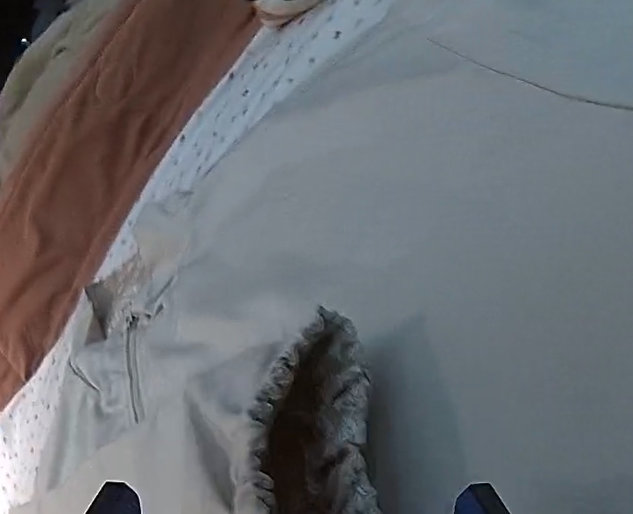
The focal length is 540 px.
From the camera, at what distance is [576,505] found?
0.464 feet

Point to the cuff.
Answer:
(318, 459)

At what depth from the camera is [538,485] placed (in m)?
0.15

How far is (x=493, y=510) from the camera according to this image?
0.312 ft

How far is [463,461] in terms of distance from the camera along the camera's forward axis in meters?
0.18

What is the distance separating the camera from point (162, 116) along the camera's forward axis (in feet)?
2.19

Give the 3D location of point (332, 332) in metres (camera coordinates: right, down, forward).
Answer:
(0.006, 0.029, 0.207)

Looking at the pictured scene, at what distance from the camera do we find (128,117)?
666 mm

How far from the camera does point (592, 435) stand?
150 mm

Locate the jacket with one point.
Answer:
(612, 301)

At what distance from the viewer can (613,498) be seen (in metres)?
0.13
